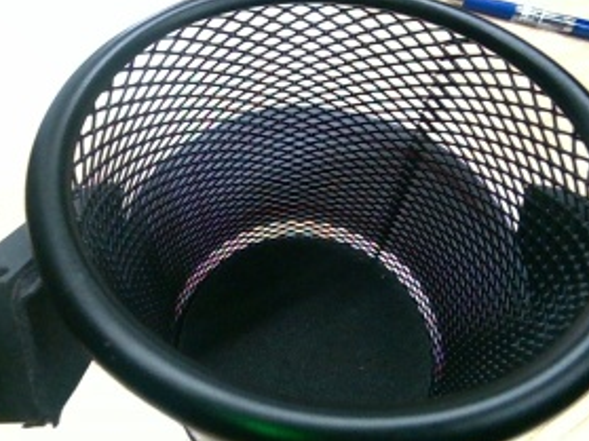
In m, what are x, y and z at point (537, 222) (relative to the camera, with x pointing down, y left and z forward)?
(0.000, -0.050, 0.094)

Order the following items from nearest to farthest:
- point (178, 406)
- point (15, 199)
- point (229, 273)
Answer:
point (178, 406) < point (229, 273) < point (15, 199)

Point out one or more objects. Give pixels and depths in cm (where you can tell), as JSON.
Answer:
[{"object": "blue pen", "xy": [545, 17], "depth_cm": 34.0}, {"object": "black wire-mesh cup", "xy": [340, 222]}]

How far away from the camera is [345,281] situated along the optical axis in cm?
14.3

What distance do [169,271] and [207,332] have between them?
22mm

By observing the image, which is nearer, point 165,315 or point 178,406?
point 178,406

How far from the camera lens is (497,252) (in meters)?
0.105

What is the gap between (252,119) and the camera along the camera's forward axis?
11.8 cm

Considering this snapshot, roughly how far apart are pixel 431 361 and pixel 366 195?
5.0cm

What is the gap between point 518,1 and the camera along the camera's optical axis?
0.368 metres

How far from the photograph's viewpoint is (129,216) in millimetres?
101

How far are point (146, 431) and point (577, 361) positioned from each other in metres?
0.148

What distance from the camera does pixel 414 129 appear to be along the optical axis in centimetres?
11.6

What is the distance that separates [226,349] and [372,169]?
65 millimetres

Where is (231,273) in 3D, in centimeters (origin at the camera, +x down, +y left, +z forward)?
(1.7, 2.0, 14.4)

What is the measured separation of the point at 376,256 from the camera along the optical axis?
15.0 centimetres

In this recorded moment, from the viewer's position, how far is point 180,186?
0.115 meters

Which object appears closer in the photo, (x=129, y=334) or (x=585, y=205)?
(x=129, y=334)
